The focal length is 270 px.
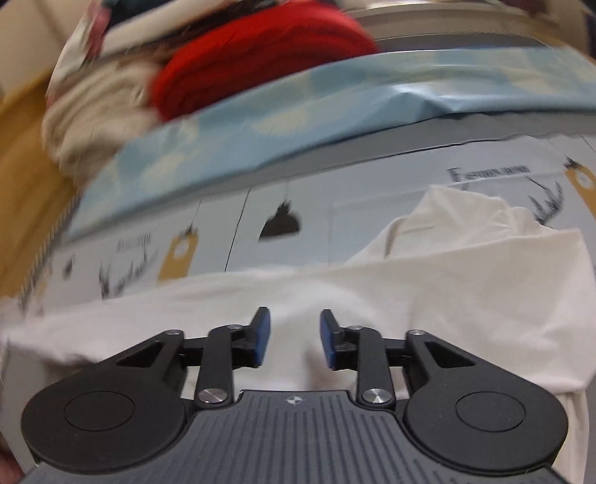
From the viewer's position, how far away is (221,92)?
589 mm

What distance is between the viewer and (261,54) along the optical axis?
0.504 m

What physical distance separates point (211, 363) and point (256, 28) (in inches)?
25.64

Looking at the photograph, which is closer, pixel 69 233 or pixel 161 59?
pixel 161 59

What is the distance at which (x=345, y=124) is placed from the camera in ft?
1.448

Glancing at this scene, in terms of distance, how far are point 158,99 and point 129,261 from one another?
17.52 inches

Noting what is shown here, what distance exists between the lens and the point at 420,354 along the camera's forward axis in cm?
7.4

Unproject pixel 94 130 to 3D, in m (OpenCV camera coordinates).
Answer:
(-0.629, -0.378, 0.652)

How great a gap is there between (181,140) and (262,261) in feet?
1.571

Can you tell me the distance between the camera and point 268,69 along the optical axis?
0.537 m

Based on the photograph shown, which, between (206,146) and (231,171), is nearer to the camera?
(231,171)

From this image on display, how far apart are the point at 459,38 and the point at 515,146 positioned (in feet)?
2.367

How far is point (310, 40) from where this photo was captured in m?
0.475

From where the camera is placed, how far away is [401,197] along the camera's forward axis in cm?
31.3

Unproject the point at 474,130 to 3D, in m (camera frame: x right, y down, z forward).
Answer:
(0.281, -0.187, 0.339)

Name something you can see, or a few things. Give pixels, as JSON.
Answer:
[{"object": "small white garment", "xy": [428, 298]}]

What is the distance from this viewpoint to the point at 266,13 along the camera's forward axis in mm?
488

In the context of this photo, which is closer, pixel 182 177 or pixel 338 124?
pixel 338 124
